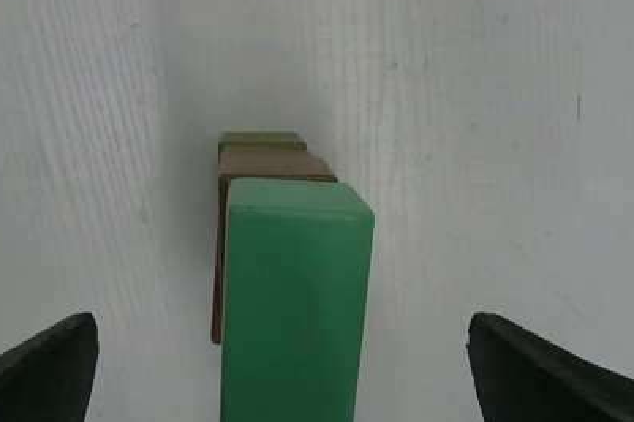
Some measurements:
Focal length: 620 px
Question: What is the depth value of the green block at 298,236 in cm? Leave out the unit.
Answer: 12

